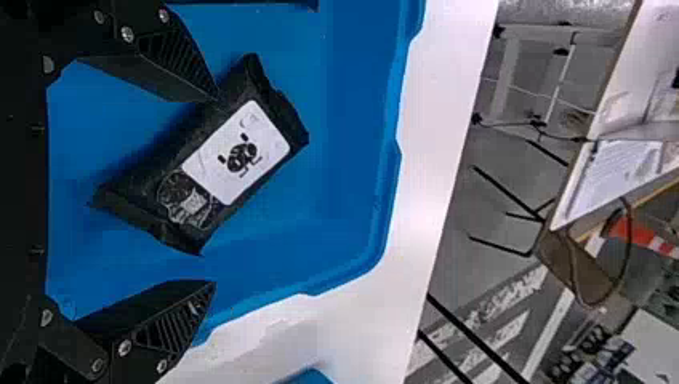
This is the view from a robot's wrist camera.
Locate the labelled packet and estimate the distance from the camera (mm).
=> (233, 160), 237 mm
